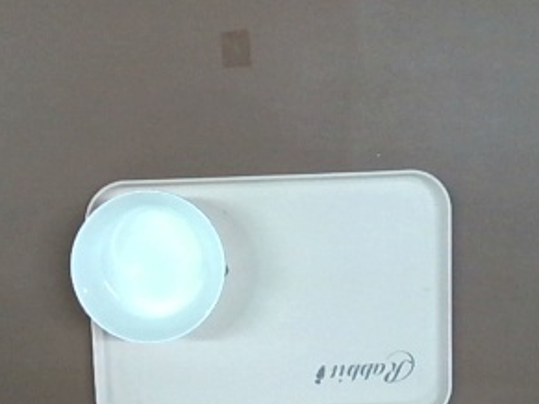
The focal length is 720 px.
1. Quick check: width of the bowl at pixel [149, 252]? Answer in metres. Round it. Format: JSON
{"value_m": 0.12}
